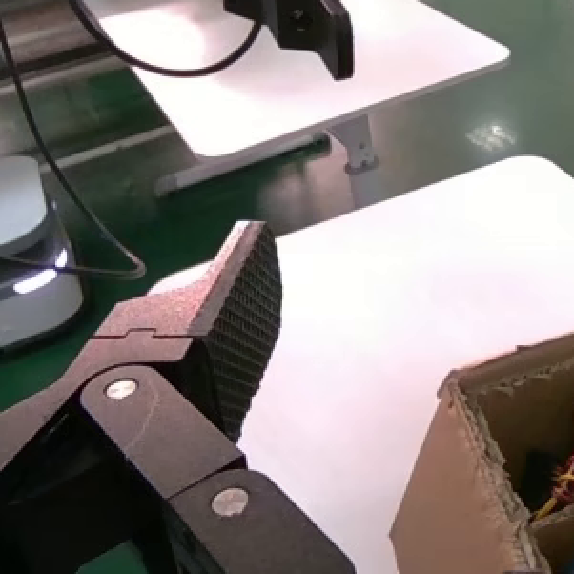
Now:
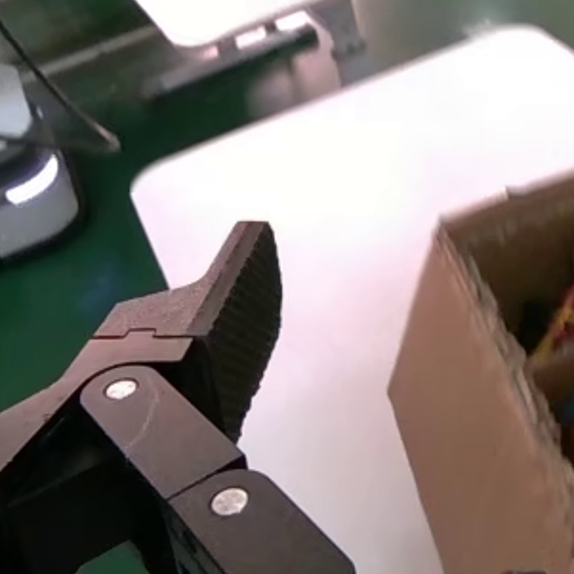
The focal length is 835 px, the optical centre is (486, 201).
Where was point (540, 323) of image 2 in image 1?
[543, 483]
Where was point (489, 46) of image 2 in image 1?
[498, 172]
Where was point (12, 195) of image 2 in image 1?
[19, 287]
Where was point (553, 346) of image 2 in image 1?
[556, 509]
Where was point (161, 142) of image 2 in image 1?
[170, 238]
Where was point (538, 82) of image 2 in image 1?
[546, 212]
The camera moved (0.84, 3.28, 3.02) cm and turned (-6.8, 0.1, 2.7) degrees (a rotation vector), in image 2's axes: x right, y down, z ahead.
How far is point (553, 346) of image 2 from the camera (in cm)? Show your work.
Same point in image 1: (556, 509)
Lens distortion: small
Without the rotation = (556, 509) rotated by (6.8, -0.1, -2.7) degrees = (564, 397)
Shift in y = 397 − 346 = 51 px
Pixels from centre = 397 − 201 = 196 px
Depth = (focal length × move down − pixels from centre × move ahead) ÷ shift = (835 × 3.28 − 196 × 3.02) ÷ 51 = (2738.8 − 591.92) ÷ 51 = 2146.88 ÷ 51 = 42.1 cm
